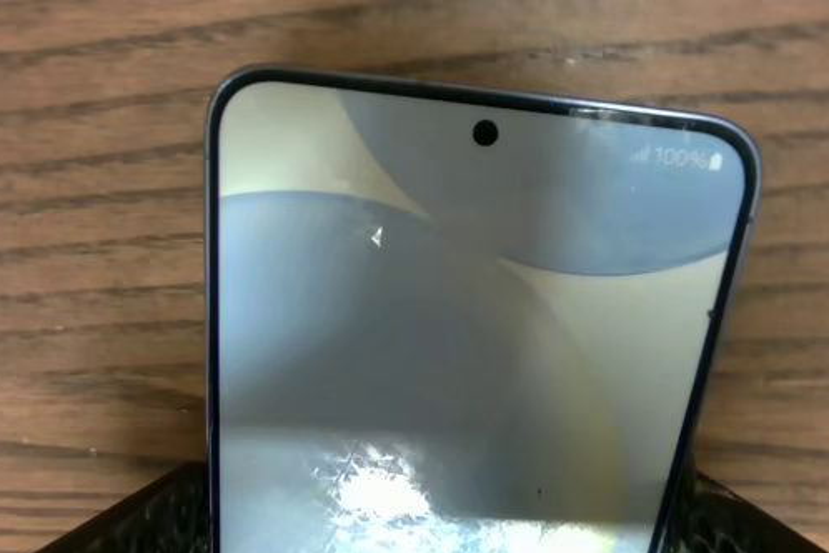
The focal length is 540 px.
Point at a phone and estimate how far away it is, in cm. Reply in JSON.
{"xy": [478, 240], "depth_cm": 7.5}
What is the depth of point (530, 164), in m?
0.07
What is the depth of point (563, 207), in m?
0.07
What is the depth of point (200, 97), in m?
0.08
